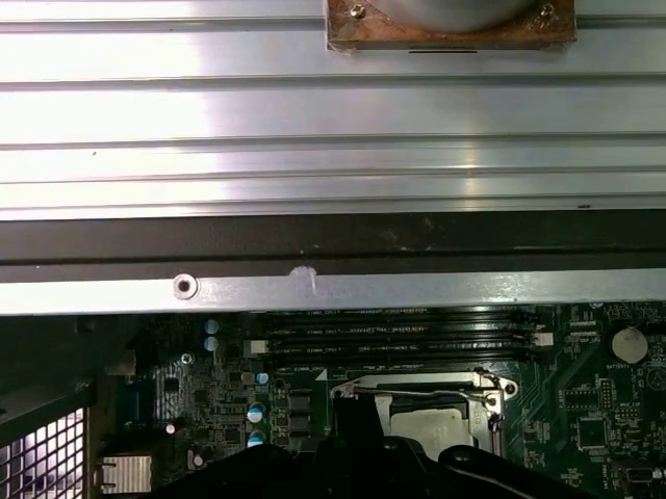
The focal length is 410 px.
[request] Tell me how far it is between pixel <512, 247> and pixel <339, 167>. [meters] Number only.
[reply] 0.188
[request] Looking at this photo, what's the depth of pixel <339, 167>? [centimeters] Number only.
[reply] 25.8
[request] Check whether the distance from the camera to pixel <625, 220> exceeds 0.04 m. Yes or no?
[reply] yes
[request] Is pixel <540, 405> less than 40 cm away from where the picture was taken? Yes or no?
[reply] yes
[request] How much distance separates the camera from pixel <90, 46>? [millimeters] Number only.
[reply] 255
